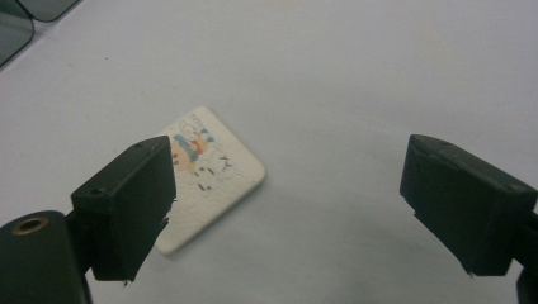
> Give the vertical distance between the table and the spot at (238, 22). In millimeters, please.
0
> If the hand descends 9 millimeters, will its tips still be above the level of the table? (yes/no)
yes
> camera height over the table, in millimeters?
122
